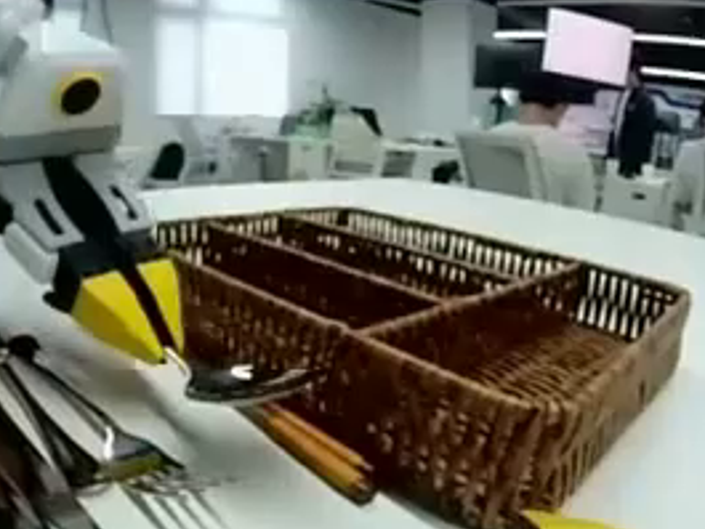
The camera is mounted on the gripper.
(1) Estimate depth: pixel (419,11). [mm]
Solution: The depth is 5844 millimeters.
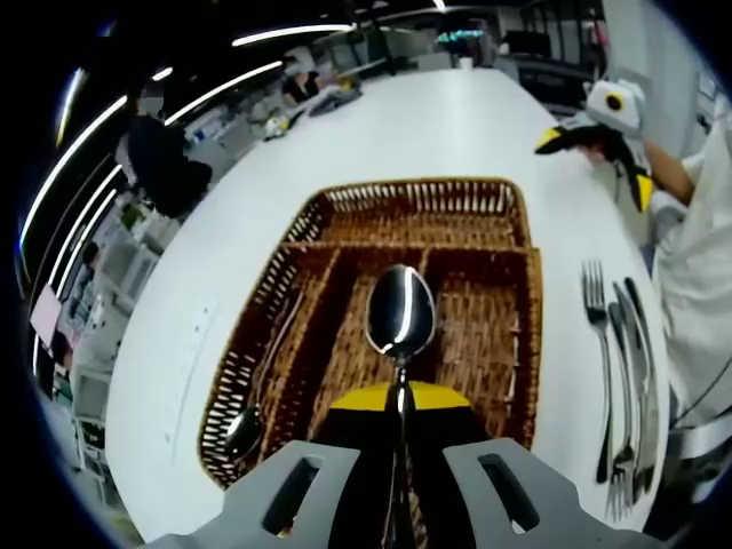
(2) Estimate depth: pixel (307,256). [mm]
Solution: The depth is 260 millimeters.
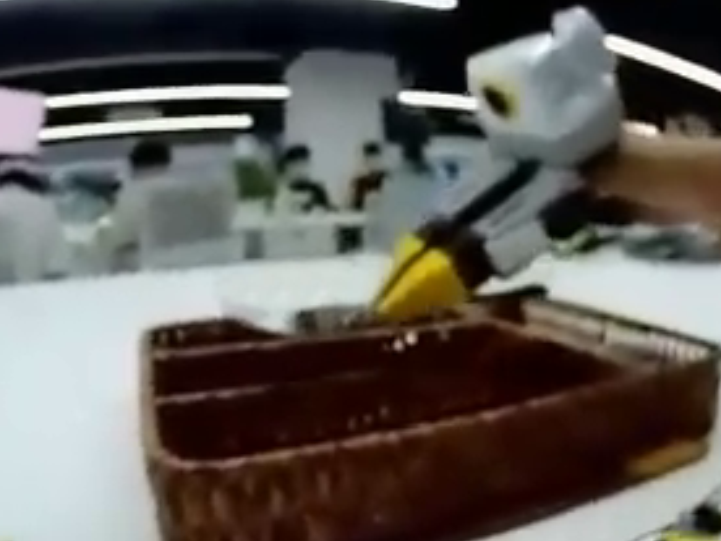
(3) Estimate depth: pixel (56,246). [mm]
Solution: The depth is 1916 millimeters.
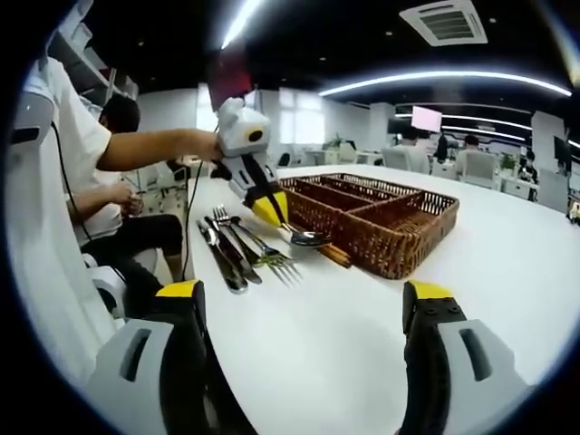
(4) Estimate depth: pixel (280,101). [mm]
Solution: The depth is 4193 millimeters.
